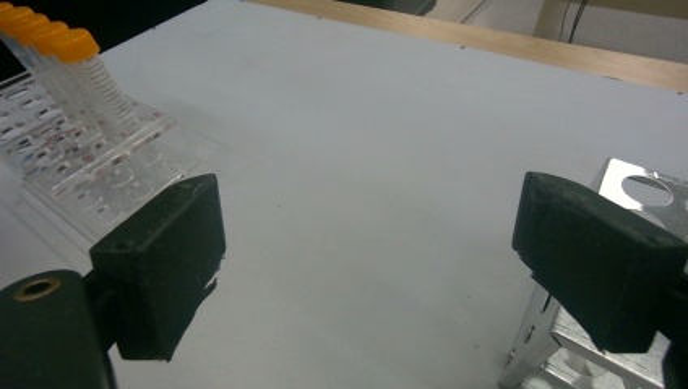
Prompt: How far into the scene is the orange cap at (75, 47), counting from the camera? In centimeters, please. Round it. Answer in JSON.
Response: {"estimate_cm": 19}

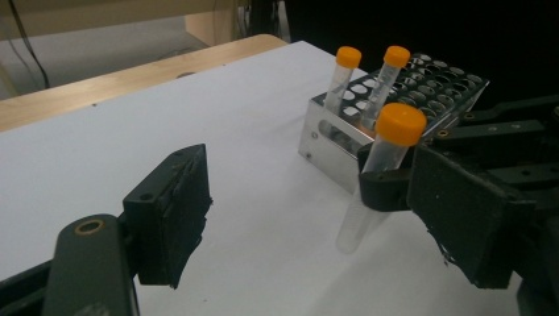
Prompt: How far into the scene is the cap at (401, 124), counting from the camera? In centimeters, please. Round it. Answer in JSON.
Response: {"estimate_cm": 13}

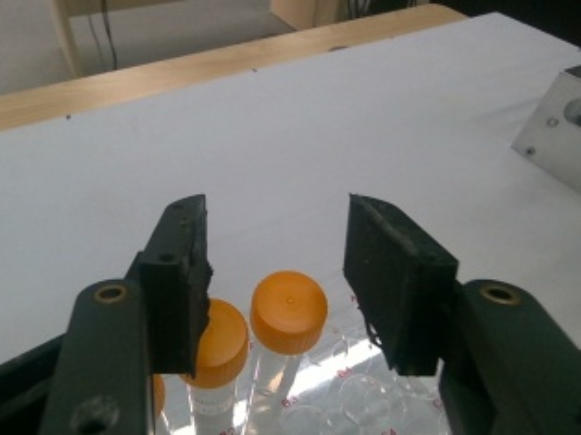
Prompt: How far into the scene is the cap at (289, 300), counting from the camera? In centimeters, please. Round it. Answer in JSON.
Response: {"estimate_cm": 11}

